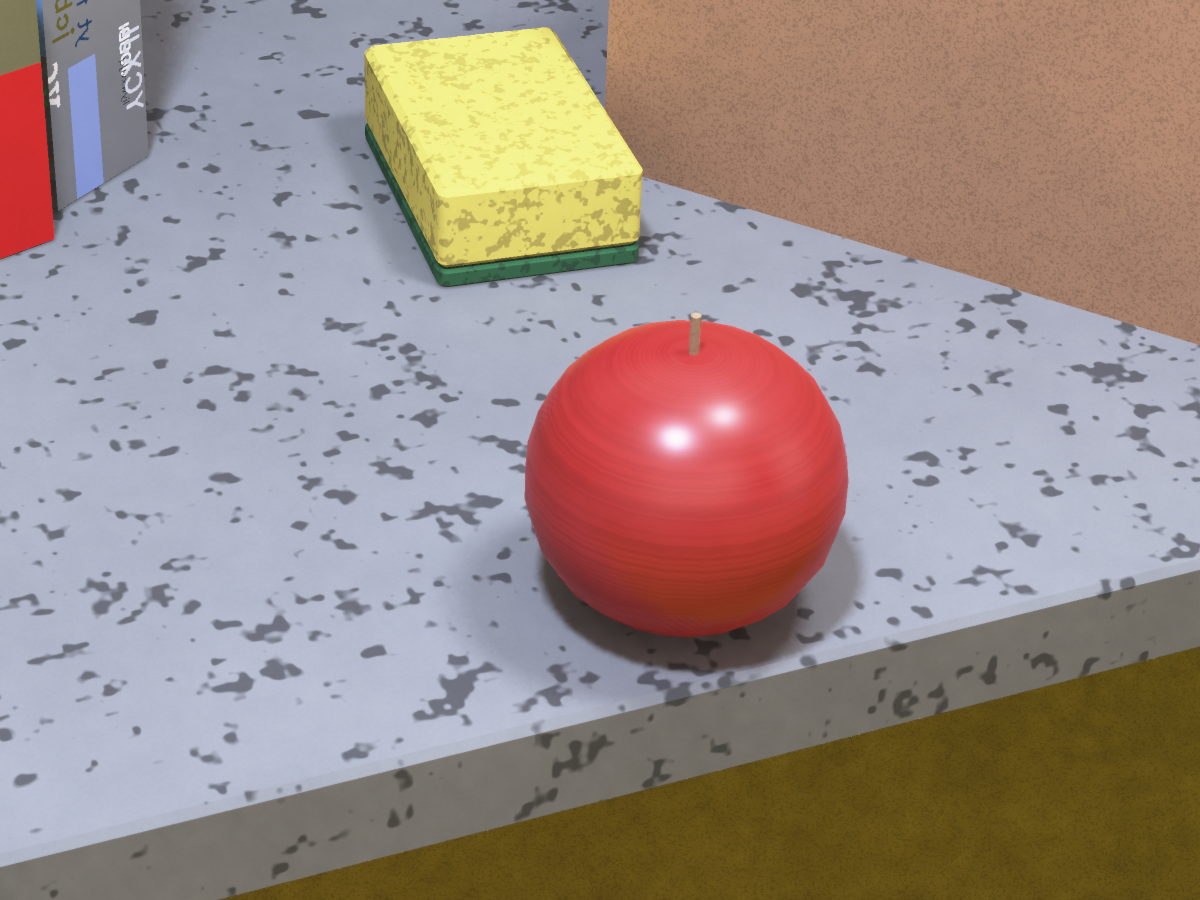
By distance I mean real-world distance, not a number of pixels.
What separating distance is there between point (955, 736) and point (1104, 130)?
1032 millimetres

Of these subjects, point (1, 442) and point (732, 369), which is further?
point (1, 442)

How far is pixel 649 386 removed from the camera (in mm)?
698

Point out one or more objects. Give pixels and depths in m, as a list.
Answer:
- sponge (501,156): 0.862 m

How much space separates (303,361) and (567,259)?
0.289 ft

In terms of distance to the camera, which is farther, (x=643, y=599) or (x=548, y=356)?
(x=548, y=356)

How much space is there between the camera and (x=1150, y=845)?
5.753 feet

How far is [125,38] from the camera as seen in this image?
0.889m

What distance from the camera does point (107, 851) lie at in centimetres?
67.2

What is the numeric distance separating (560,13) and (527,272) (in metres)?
0.171

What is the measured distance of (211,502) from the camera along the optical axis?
0.773m

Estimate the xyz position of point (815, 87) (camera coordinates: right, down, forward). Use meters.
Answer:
(0.062, -0.105, 0.873)

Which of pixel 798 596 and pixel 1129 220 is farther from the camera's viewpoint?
pixel 1129 220

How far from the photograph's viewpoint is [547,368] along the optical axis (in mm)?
830

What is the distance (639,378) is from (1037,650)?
135 mm

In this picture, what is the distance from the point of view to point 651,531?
692 mm

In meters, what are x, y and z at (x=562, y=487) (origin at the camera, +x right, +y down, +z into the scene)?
(-0.009, 0.009, 0.702)

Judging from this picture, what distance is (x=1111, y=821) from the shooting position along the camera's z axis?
1.770 metres
